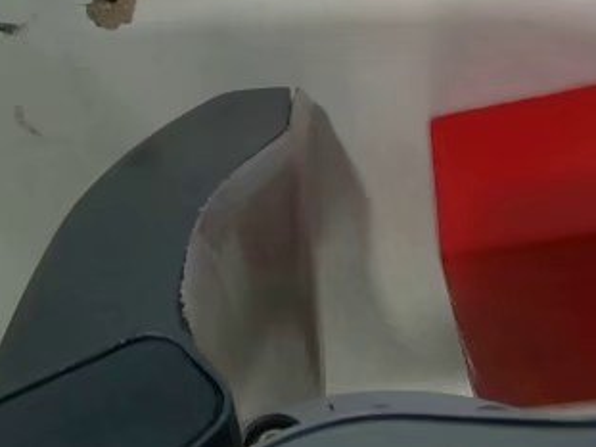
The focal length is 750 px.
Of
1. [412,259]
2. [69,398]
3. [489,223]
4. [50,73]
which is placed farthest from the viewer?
[412,259]

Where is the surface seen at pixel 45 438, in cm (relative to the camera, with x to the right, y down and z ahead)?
(-2.3, 1.9, 6.9)

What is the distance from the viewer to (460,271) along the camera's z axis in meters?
0.112

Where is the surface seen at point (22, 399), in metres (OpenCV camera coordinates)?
(-0.026, 0.017, 0.072)

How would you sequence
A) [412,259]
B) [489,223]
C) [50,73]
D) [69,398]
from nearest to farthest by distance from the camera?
[69,398], [489,223], [50,73], [412,259]

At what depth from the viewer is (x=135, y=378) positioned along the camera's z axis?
72mm

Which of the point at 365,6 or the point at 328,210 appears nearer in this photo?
the point at 365,6

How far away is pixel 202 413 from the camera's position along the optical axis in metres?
0.068

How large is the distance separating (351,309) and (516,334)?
58 millimetres

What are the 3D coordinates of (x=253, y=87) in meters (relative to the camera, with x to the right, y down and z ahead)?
(-0.008, -0.025, 0.138)

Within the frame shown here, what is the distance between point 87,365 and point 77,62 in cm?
8.1

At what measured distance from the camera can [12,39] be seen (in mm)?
137

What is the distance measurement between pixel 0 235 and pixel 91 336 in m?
0.102

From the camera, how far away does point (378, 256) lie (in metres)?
0.161

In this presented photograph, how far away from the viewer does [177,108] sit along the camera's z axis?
0.143m

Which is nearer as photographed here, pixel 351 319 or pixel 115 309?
pixel 115 309

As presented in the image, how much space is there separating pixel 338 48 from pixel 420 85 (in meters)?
0.017

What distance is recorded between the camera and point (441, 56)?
0.131m

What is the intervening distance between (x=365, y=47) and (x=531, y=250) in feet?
0.154

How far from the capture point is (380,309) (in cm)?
17.1

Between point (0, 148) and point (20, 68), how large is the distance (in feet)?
0.067

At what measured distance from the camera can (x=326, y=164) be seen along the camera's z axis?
147mm
